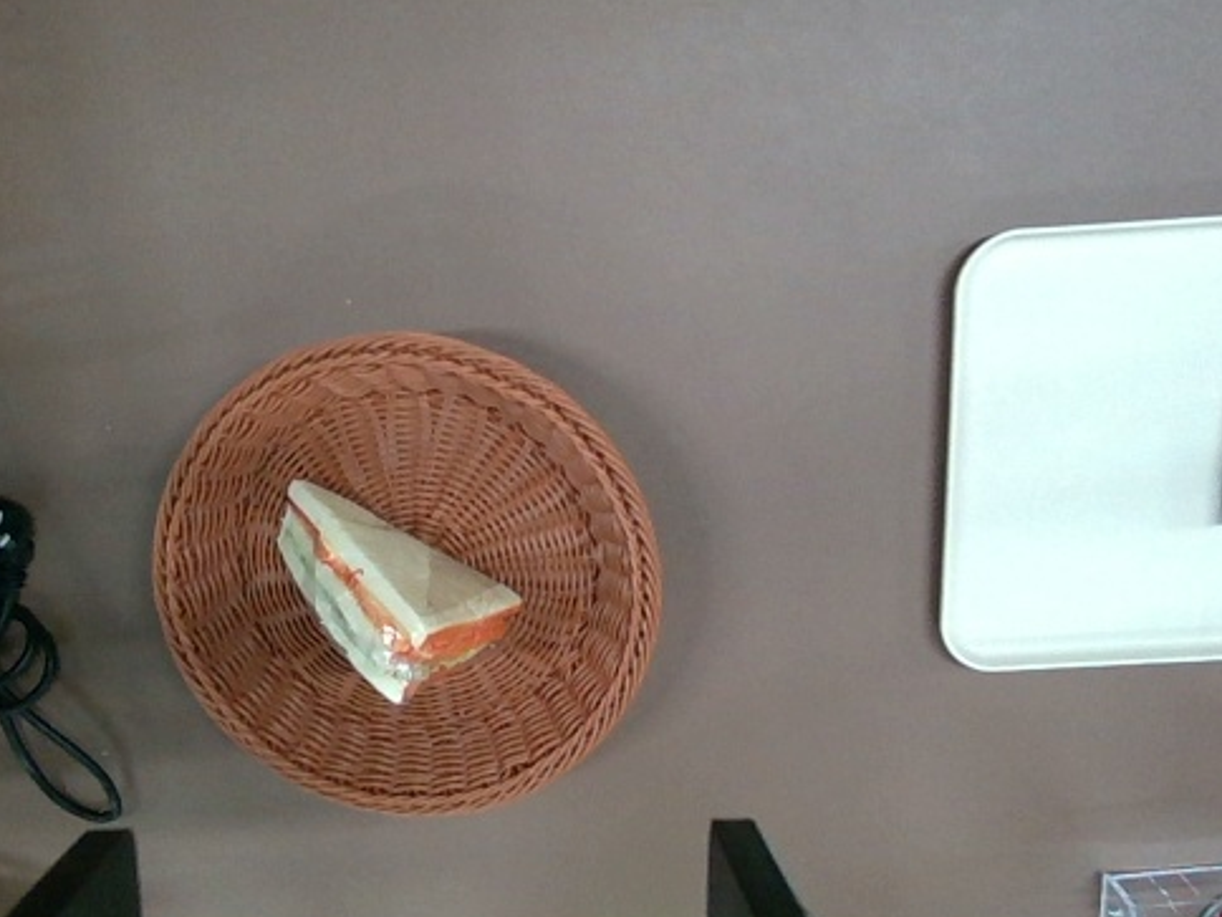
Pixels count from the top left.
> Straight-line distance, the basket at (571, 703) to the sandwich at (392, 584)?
15.1 cm
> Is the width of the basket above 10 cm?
yes
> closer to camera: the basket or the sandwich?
the sandwich
